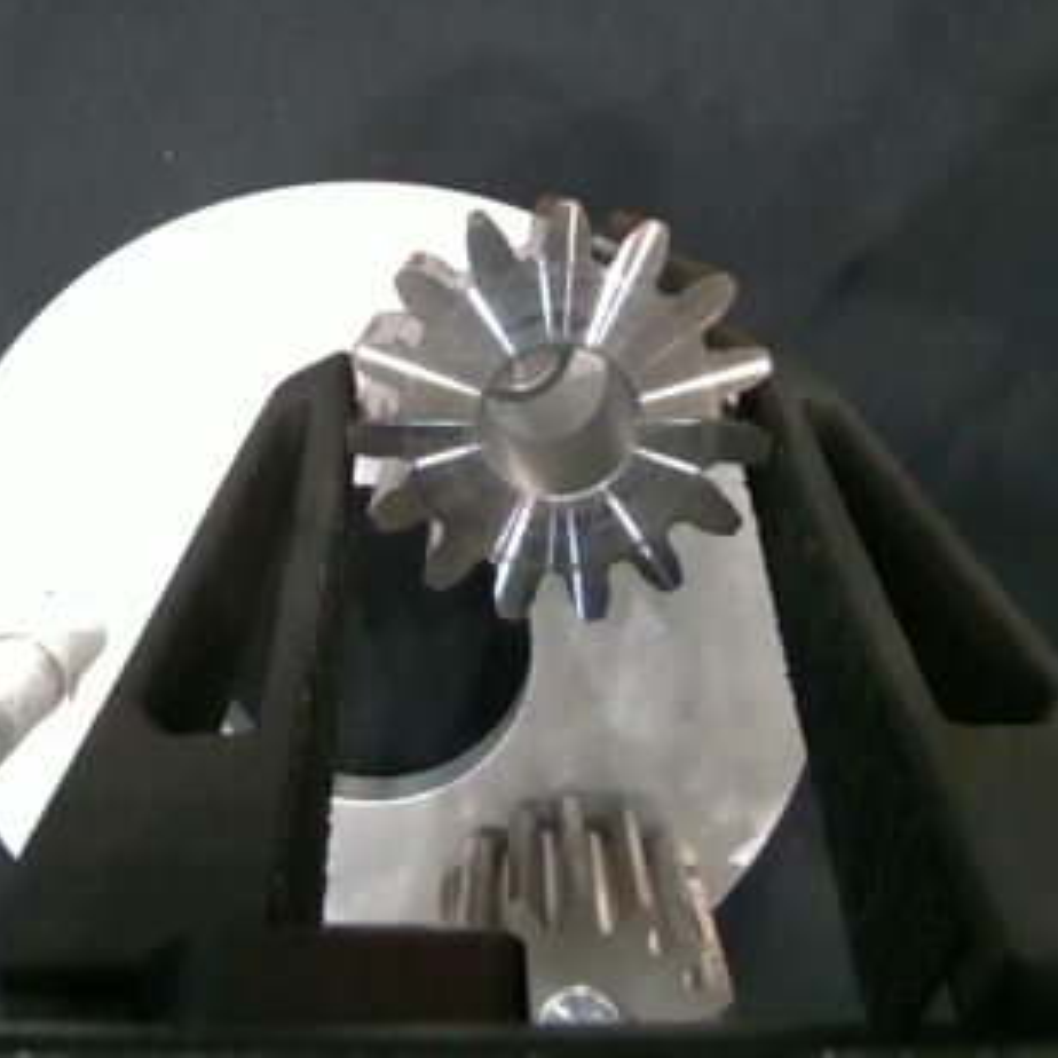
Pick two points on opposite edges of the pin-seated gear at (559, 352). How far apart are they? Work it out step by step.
Actual size ≈ 3.6 cm
Opposite edges: (559, 204), (559, 578)
Size in the image = 578 - 204 = 374 px
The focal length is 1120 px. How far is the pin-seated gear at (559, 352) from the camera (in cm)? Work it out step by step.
Depth = focal length * actual size / size in the image = 1120 * 3.6 / 374 = 10.8 cm
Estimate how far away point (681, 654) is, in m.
0.167
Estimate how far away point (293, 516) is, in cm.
9.7
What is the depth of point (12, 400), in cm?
16.6
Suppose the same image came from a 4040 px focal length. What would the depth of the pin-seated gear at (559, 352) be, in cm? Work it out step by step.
Depth = focal length * actual size / size in the image = 4040 * 3.6 / 374 = 38.9 cm
